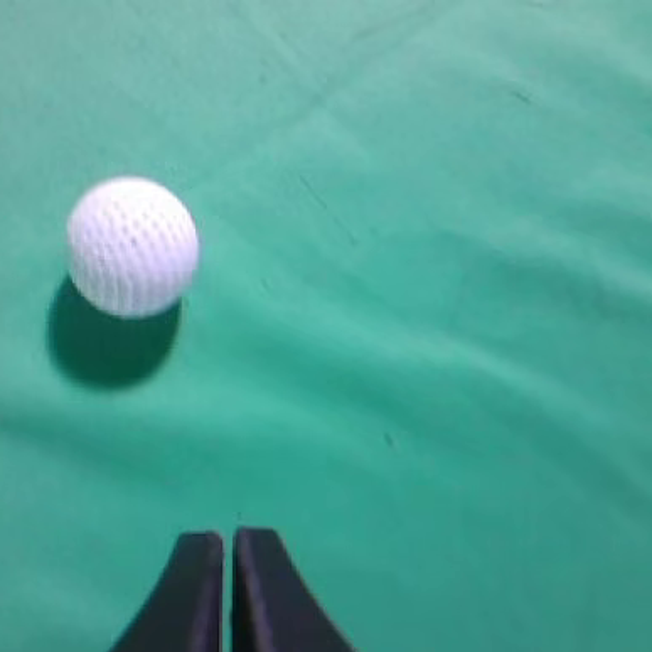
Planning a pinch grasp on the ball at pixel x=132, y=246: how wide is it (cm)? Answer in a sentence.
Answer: The ball at pixel x=132, y=246 has a width of 3.8 centimeters.
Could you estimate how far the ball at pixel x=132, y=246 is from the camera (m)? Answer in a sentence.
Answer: The distance between the lens and the ball at pixel x=132, y=246 is 0.228 meters.
